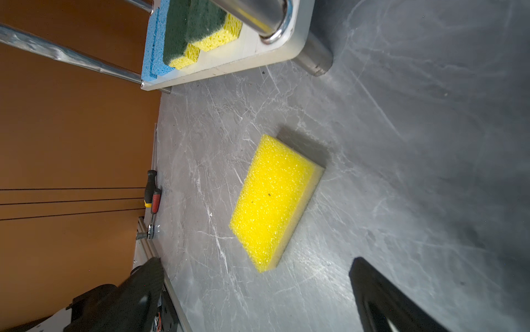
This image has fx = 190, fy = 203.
Question: I'd like the real length of the yellow sponge at (282, 179), please. Answer in a sentence.
Answer: It measures roughly 11.2 cm.

Question: The yellow sponge at (282, 179) is how far from the camera? Tell me briefly.
Answer: About 17.2 cm from the camera.

